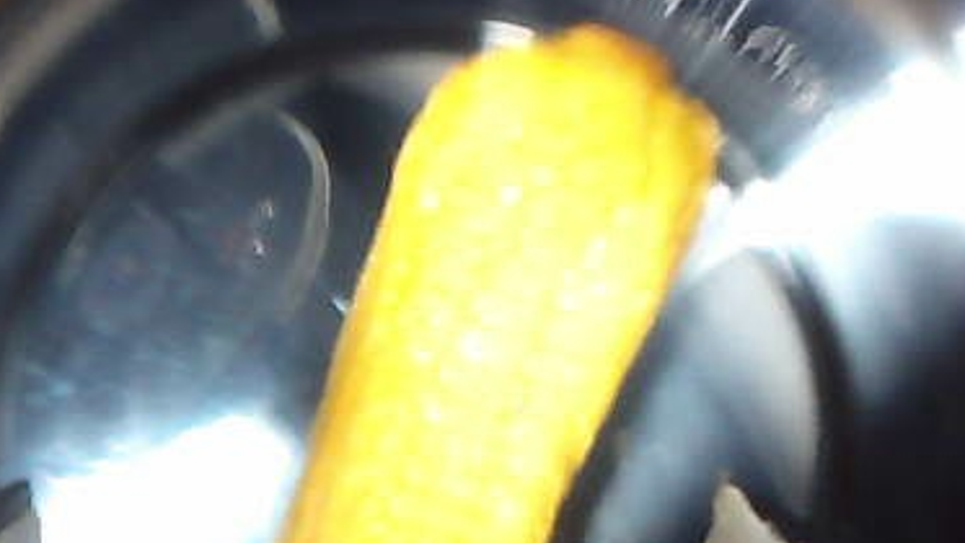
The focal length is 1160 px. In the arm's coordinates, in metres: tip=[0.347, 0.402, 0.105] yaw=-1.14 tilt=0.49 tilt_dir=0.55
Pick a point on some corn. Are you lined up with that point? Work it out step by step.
Corn: pixel (477, 446)
Going straight down, the gripper lands at: (376, 510)
Offset right in the image: about 0.011 m
Offset up in the image: about 0.007 m
Image right, in the arm's axes = (cos(yaw), sin(yaw)) = (cos(-1.14), sin(-1.14)) = (0.418, -0.909)
Image up, in the arm's axes = (-sin(yaw), cos(yaw)) = (0.909, 0.418)
Move = offset right * image right + offset up * image up = 0.011 * (0.418, -0.909) + 0.007 * (0.909, 0.418) = (0.011, -0.007) m
Goal = tip + move = (0.347, 0.402) + (0.011, -0.007) = (0.358, 0.395) m
Distance to move = sqrt(0.011^2 + (-0.007)^2) = 0.013 m
Lined up (within 0.02 m)? 0.013 < 0.02, so yes
